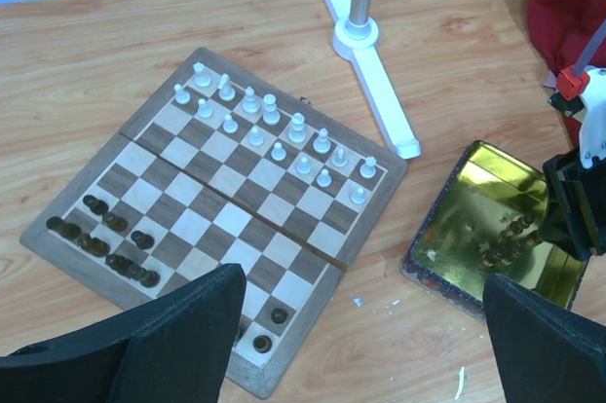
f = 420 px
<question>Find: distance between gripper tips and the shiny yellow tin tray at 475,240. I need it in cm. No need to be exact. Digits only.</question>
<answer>36</answer>
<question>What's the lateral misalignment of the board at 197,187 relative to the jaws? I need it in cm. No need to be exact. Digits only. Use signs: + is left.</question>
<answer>18</answer>
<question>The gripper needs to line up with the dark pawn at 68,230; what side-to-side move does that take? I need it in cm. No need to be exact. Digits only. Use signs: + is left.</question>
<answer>29</answer>
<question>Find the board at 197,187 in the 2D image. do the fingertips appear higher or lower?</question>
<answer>lower</answer>
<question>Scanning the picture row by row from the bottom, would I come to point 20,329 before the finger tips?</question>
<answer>yes</answer>
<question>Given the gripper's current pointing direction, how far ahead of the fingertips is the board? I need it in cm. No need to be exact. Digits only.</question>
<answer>23</answer>
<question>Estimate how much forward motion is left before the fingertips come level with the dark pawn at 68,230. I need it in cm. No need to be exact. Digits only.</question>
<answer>17</answer>
